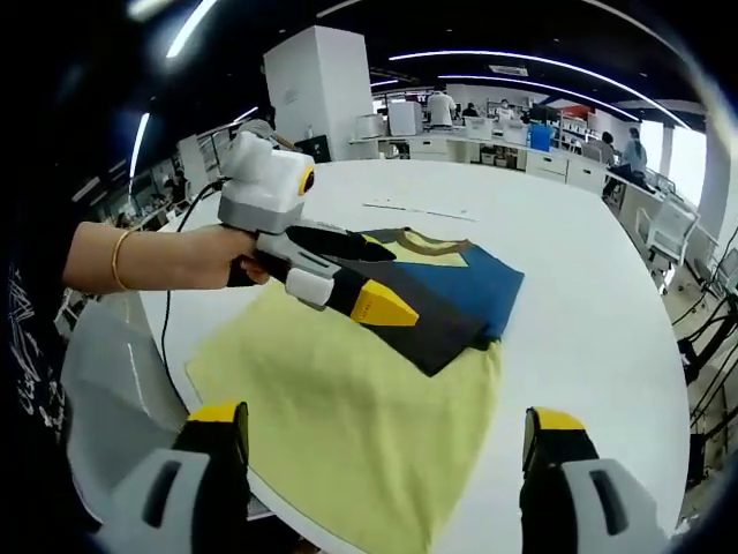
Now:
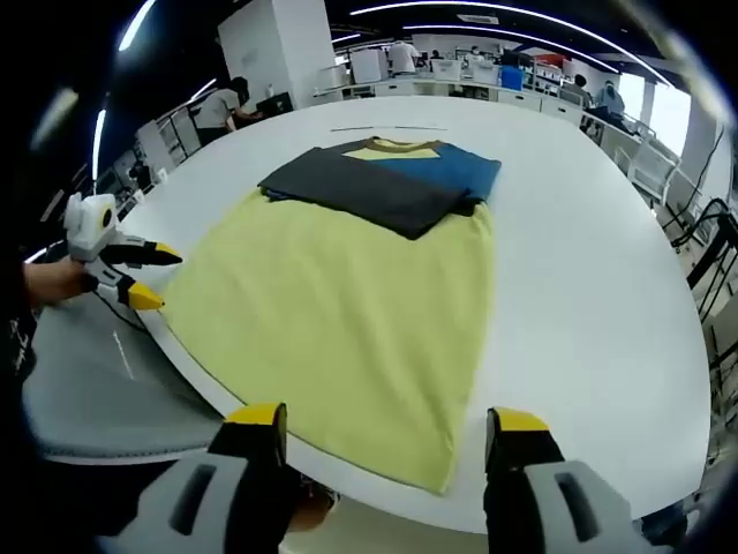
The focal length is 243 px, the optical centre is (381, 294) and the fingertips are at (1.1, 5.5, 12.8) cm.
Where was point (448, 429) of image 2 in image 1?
[430, 536]
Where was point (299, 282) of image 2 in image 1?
[323, 394]
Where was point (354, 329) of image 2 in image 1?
[370, 458]
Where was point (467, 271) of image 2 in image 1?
[470, 415]
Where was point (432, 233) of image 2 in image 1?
[447, 371]
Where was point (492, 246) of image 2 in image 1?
[498, 390]
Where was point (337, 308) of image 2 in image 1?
[356, 431]
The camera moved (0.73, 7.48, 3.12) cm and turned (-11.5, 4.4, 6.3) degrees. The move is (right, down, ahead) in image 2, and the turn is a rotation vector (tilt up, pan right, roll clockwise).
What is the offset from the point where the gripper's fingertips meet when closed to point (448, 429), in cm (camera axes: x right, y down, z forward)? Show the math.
Match in image 1: (430, 536)
Lens distortion: too large to triangulate
Depth by eye ≈ 11.4 cm
Right of the camera ≈ 3.7 cm
Down from the camera ≈ 7.3 cm
From the fingertips = (right, down, depth) - fingertips = (3.7, 7.3, 11.4) - (1.1, 5.5, 12.8) = (2.6, 1.8, -1.4) cm
Between the fingers? maybe
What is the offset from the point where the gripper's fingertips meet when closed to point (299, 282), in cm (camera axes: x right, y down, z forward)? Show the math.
Match in image 1: (323, 394)
Lens distortion: too large to triangulate
Depth by eye ≈ 19.1 cm
Right of the camera ≈ -6.7 cm
Down from the camera ≈ -1.0 cm
From the fingertips = (right, down, depth) - fingertips = (-6.7, -1.0, 19.1) - (1.1, 5.5, 12.8) = (-7.8, -6.5, 6.3) cm
Between the fingers? no
